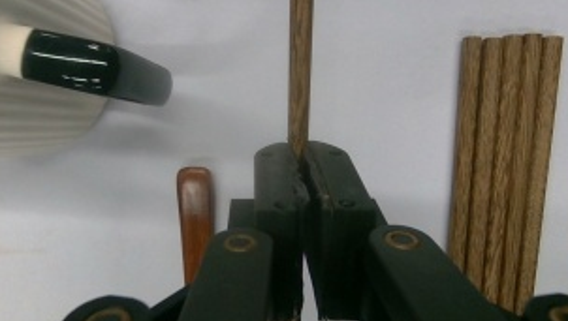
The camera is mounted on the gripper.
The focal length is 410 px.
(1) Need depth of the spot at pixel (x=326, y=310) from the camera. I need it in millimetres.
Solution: 81 millimetres
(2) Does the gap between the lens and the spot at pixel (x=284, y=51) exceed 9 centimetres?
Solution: yes
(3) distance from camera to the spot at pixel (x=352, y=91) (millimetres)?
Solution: 176 millimetres
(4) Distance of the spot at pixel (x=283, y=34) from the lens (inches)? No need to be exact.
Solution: 7 inches
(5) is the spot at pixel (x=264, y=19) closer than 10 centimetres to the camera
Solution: no
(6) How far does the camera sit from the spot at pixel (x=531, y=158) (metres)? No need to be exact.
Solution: 0.17 metres
